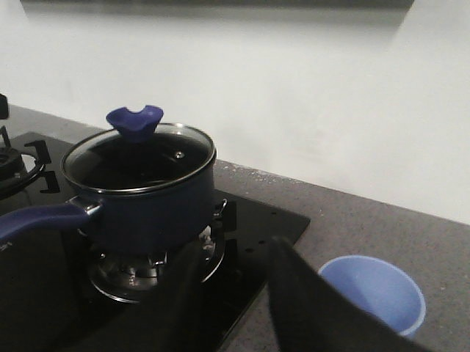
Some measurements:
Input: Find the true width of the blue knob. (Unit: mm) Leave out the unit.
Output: 49
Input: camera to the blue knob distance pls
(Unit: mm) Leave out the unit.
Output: 394
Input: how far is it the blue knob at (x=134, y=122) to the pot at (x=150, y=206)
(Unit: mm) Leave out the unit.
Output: 102
